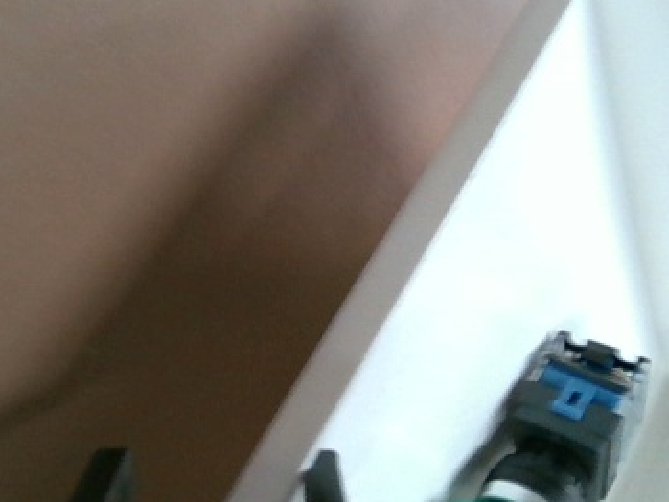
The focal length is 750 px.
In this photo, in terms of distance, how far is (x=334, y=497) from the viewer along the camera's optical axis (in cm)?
14.0

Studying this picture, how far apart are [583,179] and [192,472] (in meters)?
0.168

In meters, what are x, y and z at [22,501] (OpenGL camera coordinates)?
(-0.082, -0.065, -0.190)

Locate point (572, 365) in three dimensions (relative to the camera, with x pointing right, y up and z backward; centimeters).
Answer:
(8.4, -4.0, -27.7)

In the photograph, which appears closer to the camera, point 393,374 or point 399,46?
point 393,374

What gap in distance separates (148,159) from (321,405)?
8.2 centimetres

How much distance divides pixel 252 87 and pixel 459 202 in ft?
0.261

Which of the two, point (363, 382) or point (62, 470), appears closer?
point (363, 382)

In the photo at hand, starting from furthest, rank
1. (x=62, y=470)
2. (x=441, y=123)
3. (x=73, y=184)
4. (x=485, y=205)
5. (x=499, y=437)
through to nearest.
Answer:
(x=441, y=123), (x=499, y=437), (x=485, y=205), (x=62, y=470), (x=73, y=184)

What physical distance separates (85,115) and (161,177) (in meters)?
0.031

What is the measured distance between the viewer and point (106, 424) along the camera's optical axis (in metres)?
0.206

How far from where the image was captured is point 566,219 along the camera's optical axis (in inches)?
10.63

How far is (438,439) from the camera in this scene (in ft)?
0.788

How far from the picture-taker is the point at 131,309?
0.656 ft

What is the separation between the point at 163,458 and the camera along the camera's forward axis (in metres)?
0.230

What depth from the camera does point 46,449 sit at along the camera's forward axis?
19.1 cm

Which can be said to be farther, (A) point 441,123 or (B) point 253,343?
(A) point 441,123

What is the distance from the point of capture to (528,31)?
0.186 metres

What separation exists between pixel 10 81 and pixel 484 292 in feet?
0.508

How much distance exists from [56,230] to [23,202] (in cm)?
1.2

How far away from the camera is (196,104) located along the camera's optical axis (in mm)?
197

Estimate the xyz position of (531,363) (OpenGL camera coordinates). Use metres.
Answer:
(0.070, -0.040, -0.277)

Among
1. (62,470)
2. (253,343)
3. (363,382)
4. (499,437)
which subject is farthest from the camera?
(499,437)
